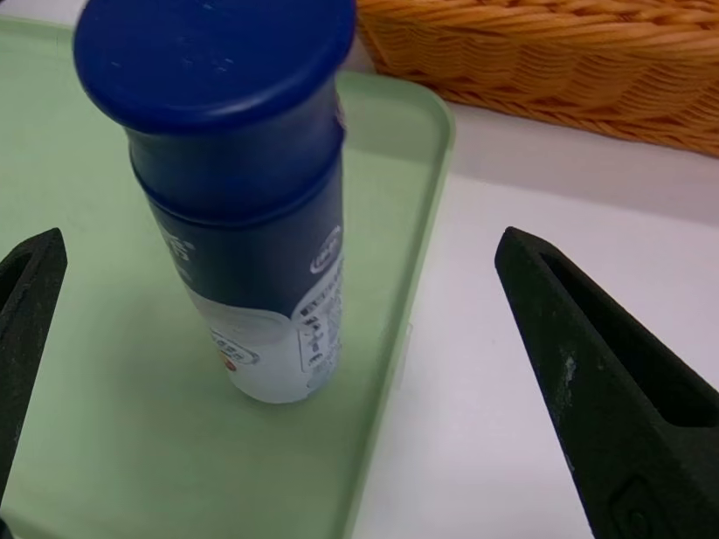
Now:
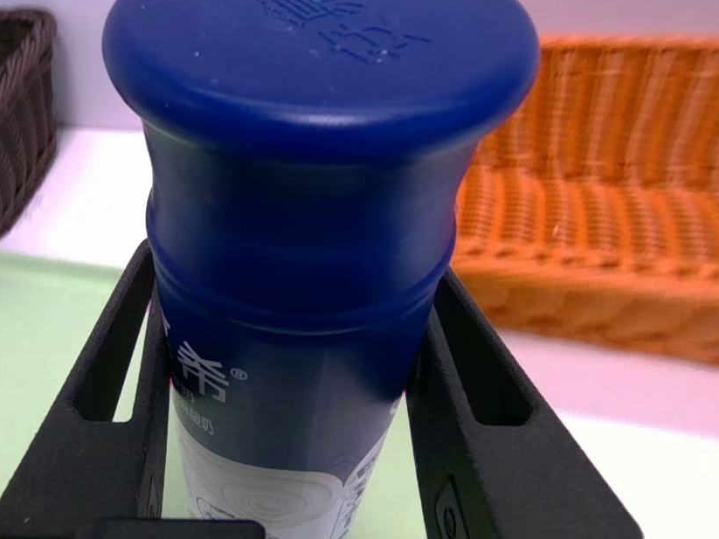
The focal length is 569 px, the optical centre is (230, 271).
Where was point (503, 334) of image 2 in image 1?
[508, 120]
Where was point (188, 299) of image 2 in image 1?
on the gripper
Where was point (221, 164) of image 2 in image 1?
on the gripper
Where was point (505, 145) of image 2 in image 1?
out of view
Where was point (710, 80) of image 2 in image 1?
out of view
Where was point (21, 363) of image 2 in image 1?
[18, 127]
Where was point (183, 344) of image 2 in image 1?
on the gripper
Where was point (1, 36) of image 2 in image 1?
out of view
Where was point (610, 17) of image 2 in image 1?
out of view
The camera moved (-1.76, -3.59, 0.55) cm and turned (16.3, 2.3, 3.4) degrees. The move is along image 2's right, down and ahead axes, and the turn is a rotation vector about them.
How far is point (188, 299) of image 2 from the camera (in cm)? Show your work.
In image 1: it moves with the camera, so can't triangulate
Depth by eye ~ 7.9 cm
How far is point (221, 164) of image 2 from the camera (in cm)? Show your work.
In image 1: it moves with the camera, so can't triangulate
Depth by eye ~ 6.0 cm
